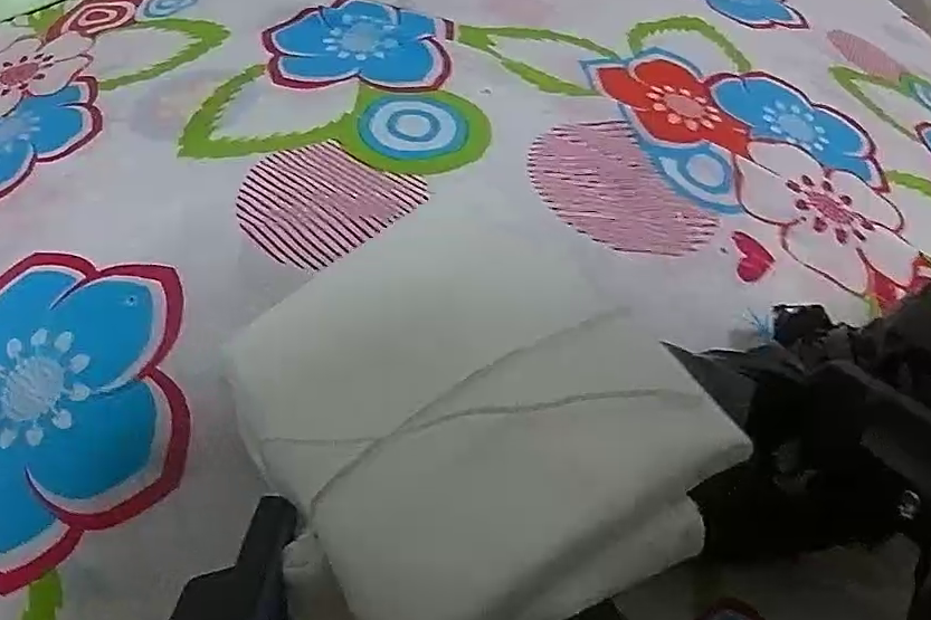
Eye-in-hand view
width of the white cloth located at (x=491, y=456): 62 mm.
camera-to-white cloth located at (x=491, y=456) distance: 90 mm.
